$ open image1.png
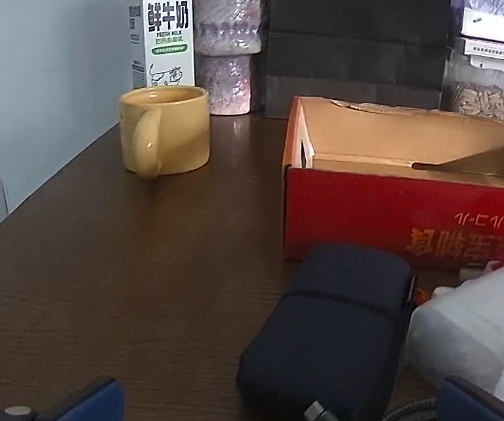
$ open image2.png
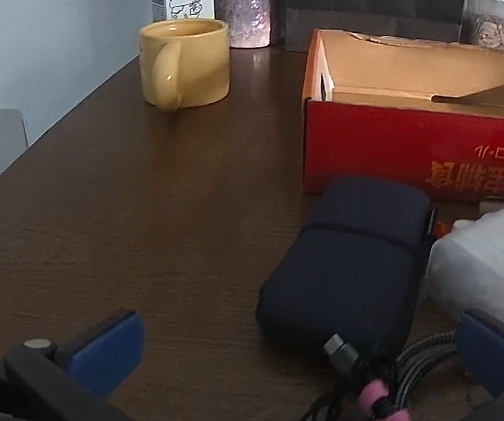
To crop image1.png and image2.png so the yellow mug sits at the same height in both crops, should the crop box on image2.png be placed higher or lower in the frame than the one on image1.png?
higher
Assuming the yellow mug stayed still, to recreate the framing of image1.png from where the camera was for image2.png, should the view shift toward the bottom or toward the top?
toward the top
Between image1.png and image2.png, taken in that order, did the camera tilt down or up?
down
